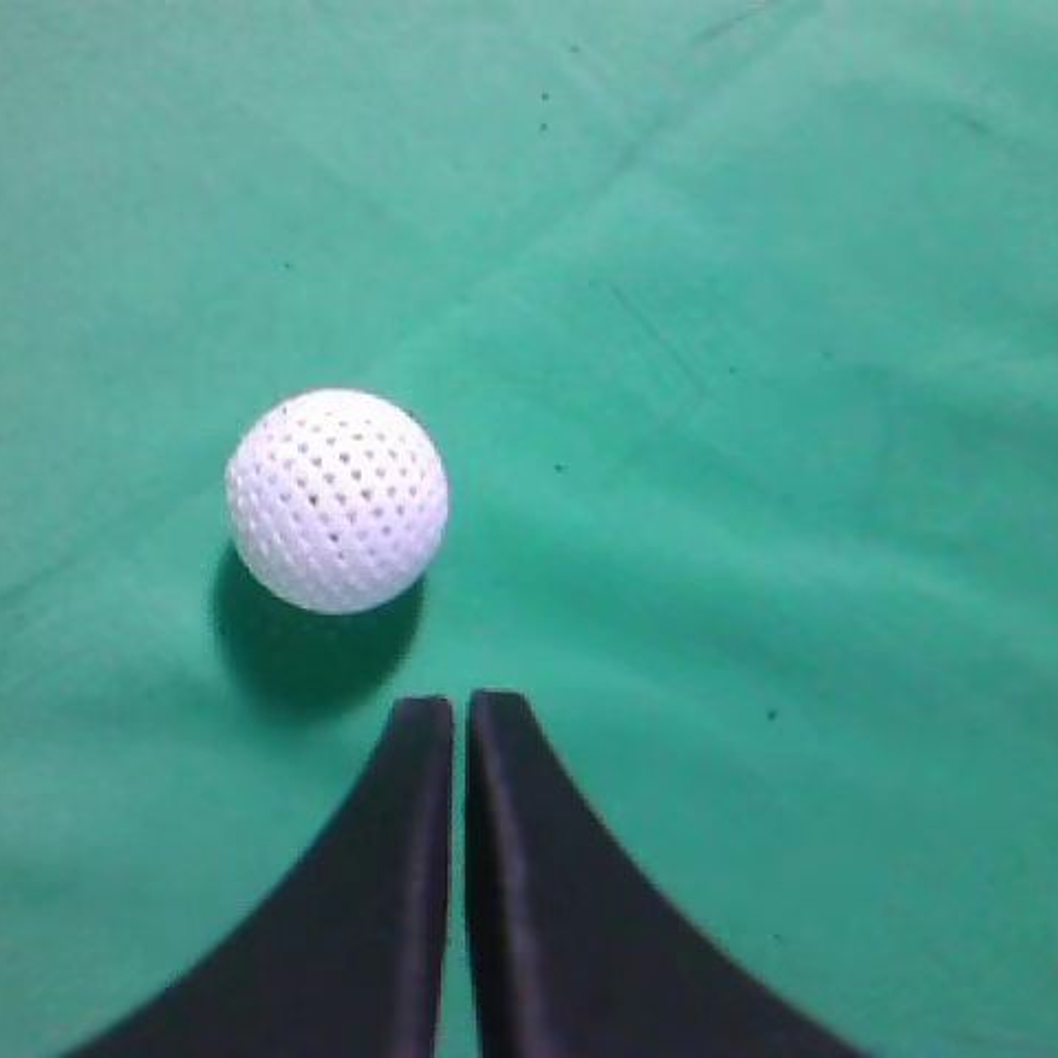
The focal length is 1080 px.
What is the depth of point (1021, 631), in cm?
21.5
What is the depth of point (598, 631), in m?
0.21
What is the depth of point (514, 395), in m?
0.22
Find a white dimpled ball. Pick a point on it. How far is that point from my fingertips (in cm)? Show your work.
Where the fingertips would meet: at (468, 777), depth ≈ 12.0 cm
White dimpled ball: at (338, 483), depth ≈ 17.5 cm
Forward = object depth - fingertip depth = 17.5 - 12.0 = 5.5 cm
Right of the fingertips ≈ -2.0 cm
Down from the fingertips ≈ -3.3 cm
Straight-line distance = √(forward² + right² + down²) = √(5.5² + (-2.0)² + (-3.3)²) = 6.7 cm
